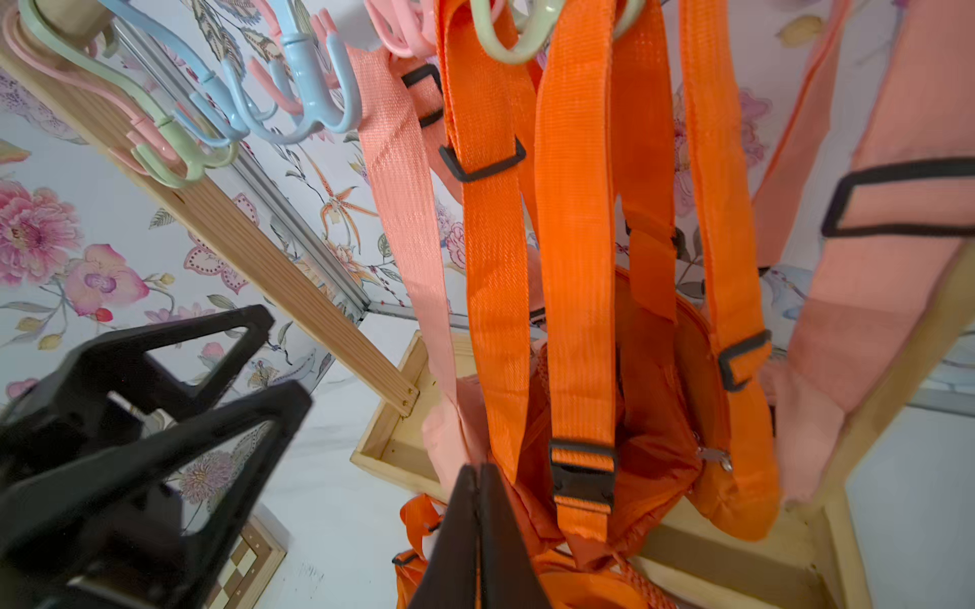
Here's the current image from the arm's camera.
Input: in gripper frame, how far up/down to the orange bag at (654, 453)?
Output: Go 7.8 in down.
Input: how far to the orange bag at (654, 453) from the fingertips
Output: Distance is 12.5 in.
